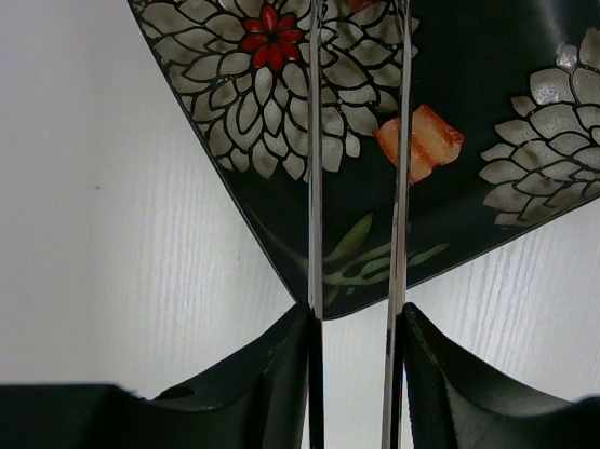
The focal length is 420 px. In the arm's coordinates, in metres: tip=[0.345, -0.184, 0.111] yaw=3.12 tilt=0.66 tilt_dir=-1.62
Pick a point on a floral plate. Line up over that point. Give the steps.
Floral plate: at (487, 55)
Spot straight below the gripper: (352, 266)
Error right in the picture ≈ 0.067 m
Error up in the picture ≈ 0.105 m
Picture right, in the arm's axes = (cos(yaw), sin(yaw)) = (cos(3.12), sin(3.12)) = (-1.000, 0.022)
Picture up, in the arm's axes = (-sin(yaw), cos(yaw)) = (-0.022, -1.000)
Move = error right × picture right + error up × picture up = 0.067 × (-1.000, 0.022) + 0.105 × (-0.022, -1.000) = (-0.069, -0.104) m
Target = tip + move = (0.345, -0.184) + (-0.069, -0.104) = (0.276, -0.288) m
Length of the move = √((-0.069)² + (-0.104)²) = 0.125 m
Lined up before moving (within 0.02 m)? 0.125 ≥ 0.02, so no
